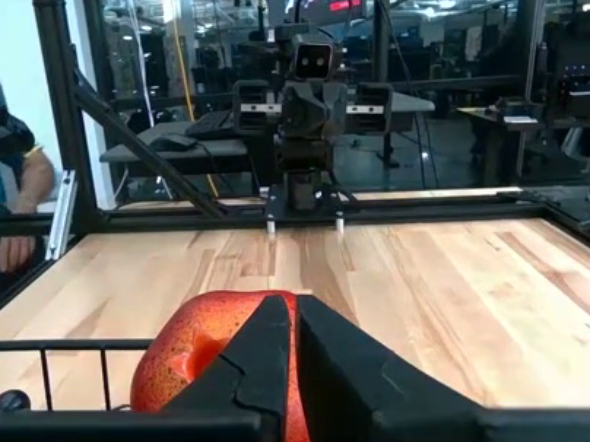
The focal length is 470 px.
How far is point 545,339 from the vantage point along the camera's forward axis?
445 mm

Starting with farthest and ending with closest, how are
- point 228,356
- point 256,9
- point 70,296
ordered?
1. point 256,9
2. point 70,296
3. point 228,356

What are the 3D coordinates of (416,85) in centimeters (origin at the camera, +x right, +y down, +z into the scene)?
(90.1, -101.5, 366.0)

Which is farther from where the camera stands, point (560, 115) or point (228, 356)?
point (560, 115)

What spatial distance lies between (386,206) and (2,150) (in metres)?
0.693

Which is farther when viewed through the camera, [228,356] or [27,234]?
[27,234]

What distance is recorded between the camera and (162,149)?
42.62 inches

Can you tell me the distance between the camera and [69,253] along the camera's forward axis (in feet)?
2.206

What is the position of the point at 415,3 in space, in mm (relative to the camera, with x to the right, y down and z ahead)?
(860, -1574, 3540)

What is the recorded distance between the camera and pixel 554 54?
218.9 centimetres

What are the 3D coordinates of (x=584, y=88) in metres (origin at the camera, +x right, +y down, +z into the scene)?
(1.256, -0.579, 2.188)

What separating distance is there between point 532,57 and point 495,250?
135.74 inches

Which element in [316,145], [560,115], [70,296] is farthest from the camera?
[560,115]

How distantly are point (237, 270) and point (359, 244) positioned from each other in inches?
7.20

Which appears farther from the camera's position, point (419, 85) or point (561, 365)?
point (419, 85)

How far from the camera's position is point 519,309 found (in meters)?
0.497

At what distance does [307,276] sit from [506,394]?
26.3cm

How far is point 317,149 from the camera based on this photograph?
2.359 feet

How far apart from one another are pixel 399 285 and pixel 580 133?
99.48 inches

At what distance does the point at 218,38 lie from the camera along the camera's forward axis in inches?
136.63

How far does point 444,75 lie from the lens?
363.1 cm

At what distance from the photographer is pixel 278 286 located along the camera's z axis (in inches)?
21.96

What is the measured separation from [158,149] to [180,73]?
269.8cm
